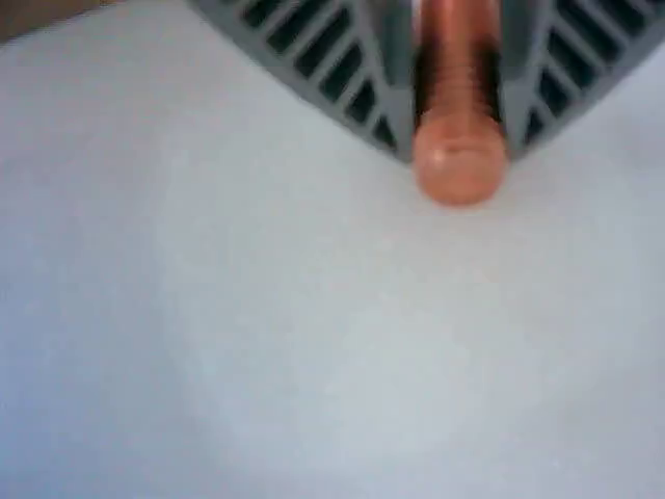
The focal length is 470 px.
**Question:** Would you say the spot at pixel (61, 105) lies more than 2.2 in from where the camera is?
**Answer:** yes

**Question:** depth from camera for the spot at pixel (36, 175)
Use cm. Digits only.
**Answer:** 12.7

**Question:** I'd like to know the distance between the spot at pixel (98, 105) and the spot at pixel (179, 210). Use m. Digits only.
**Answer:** 0.033

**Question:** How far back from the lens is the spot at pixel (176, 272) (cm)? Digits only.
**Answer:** 13.6

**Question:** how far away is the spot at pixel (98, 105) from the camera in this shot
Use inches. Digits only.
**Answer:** 4.8

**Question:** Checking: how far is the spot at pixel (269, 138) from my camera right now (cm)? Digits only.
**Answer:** 11.8

